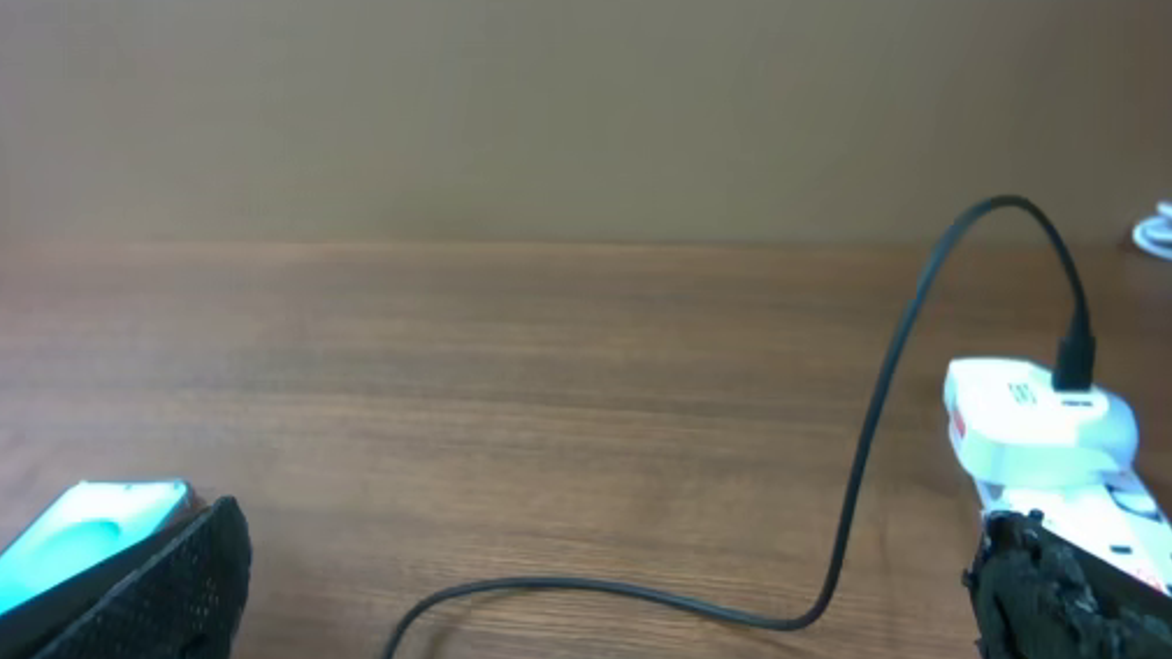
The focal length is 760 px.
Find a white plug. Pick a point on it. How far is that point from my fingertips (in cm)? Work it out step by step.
Where the fingertips would meet: at (610, 546), depth ≈ 9.5 cm
White plug: at (1040, 437), depth ≈ 31.6 cm
Forward = object depth - fingertip depth = 31.6 - 9.5 = 22.1 cm
Right of the fingertips ≈ 18.1 cm
Down from the fingertips ≈ 3.6 cm
Distance = √(forward² + right² + down²) = √(22.1² + 18.1² + 3.6²) = 28.8 cm
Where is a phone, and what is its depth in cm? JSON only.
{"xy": [100, 516], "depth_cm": 36.2}
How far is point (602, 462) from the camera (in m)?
0.393
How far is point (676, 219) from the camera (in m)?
0.640
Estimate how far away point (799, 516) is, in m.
0.352
